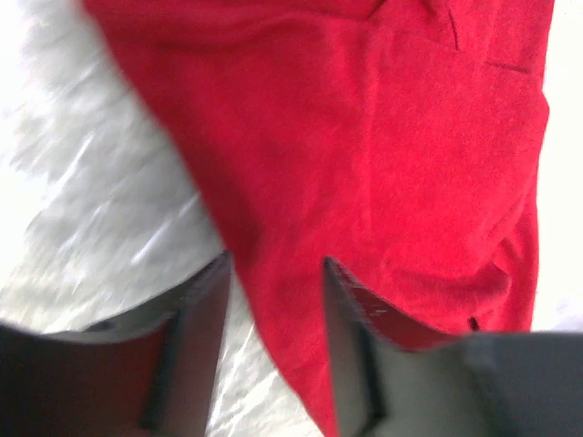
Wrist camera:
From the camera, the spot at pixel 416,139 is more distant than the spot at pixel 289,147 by 3.7 centimetres.
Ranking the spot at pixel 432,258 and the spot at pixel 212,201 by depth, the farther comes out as the spot at pixel 432,258.
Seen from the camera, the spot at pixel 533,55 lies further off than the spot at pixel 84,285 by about 7.5 centimetres.
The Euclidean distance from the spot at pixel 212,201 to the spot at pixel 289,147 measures 4.4 centimetres.
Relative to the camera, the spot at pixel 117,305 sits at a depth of 16.4 centimetres.
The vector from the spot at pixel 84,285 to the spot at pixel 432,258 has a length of 20.9 centimetres.
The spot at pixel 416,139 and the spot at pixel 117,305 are 18.0 centimetres apart.
